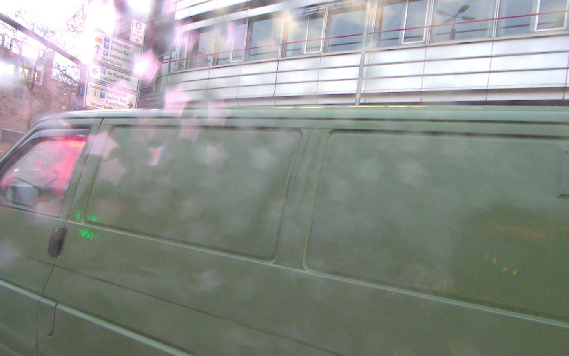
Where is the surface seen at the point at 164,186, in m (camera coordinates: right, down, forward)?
(-0.52, 0.03, 1.71)

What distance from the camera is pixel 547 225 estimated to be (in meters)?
1.13

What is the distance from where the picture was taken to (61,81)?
14544 mm

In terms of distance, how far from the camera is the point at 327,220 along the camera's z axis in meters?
1.48

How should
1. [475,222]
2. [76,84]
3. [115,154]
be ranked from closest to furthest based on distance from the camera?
1. [475,222]
2. [115,154]
3. [76,84]

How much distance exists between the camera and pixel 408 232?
4.46ft

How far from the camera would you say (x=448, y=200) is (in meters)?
1.22

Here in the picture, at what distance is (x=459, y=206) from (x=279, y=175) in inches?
27.1

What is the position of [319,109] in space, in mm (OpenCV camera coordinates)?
(139, -271, 1701)

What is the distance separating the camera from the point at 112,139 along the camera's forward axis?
2.05 m

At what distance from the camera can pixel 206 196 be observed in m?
1.59

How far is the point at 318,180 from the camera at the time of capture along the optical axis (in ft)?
4.62

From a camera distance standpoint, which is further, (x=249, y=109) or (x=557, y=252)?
(x=249, y=109)

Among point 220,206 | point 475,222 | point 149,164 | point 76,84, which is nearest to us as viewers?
point 475,222

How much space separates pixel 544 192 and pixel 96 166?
1925 mm

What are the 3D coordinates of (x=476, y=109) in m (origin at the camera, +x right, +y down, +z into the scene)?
(0.64, -0.22, 1.43)

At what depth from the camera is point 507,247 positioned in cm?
114

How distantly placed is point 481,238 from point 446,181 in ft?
0.61

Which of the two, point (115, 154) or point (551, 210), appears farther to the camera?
point (115, 154)

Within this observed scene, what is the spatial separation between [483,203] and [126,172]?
5.16ft

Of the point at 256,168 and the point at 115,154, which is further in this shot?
the point at 115,154

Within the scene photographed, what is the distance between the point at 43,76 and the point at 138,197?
15261 mm

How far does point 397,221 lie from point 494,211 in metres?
0.26
